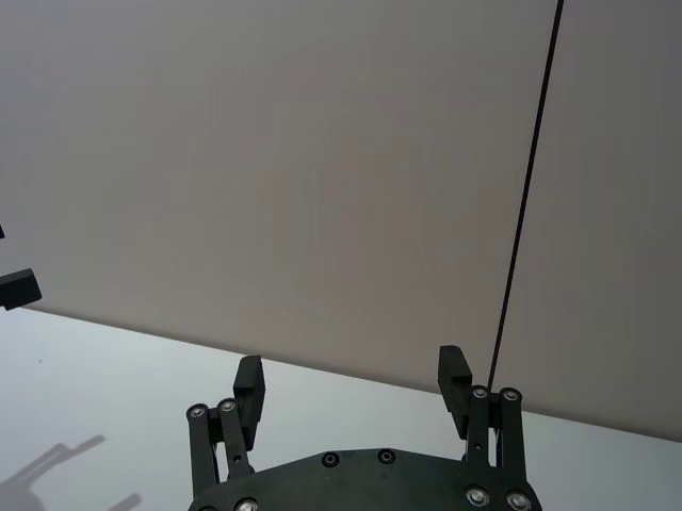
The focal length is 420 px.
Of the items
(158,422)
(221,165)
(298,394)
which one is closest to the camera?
(158,422)

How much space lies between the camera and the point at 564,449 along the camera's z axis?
1.326 ft

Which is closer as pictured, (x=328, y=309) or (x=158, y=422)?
(x=158, y=422)

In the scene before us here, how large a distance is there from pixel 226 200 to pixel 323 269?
0.474 ft

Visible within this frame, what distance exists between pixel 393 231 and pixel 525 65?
20.1cm

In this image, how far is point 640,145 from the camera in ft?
1.223

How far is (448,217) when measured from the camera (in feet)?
1.432

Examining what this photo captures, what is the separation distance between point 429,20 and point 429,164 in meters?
0.133

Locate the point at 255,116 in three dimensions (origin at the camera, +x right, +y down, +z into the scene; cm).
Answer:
(-9.8, -15.6, 46.7)

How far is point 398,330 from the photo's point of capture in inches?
19.05

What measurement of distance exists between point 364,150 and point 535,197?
177mm

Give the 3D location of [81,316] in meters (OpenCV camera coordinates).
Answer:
(-0.392, 0.092, 0.623)

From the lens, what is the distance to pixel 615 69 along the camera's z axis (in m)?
0.363

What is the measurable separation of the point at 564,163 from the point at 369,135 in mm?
191

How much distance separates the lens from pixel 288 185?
1.565 ft

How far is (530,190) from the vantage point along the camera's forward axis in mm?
408

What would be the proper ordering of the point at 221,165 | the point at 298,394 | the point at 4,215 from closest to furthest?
the point at 298,394 < the point at 221,165 < the point at 4,215

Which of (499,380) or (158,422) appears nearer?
(158,422)

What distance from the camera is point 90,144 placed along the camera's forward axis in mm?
534

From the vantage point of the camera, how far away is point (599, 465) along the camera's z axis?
0.391m

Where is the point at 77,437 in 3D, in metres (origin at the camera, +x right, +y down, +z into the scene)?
(-0.241, 0.165, 0.376)

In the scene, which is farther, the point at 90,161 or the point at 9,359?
the point at 90,161

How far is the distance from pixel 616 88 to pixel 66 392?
1.960 feet
